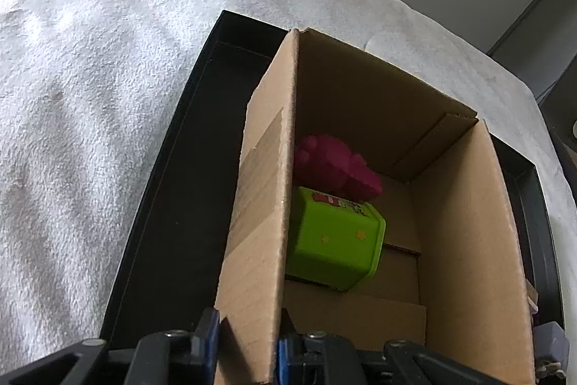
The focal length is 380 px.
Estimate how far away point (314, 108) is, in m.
0.231
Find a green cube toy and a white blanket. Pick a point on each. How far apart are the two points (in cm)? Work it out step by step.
Green cube toy: at (334, 234), depth ≈ 19.0 cm
White blanket: at (21, 49), depth ≈ 25.1 cm
Difference across the image ≈ 27.9 cm
Depth difference = 25.1 − 19.0 = 6.1 cm
Straight-line distance = √(difference across the image² + depth difference²) = √(27.9² + 6.1²) = 28.6 cm
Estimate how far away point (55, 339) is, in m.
0.171
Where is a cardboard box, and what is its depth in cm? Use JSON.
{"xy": [448, 285], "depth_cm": 21.1}
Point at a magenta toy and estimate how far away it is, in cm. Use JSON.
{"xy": [326, 166], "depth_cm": 22.4}
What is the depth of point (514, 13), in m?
1.120
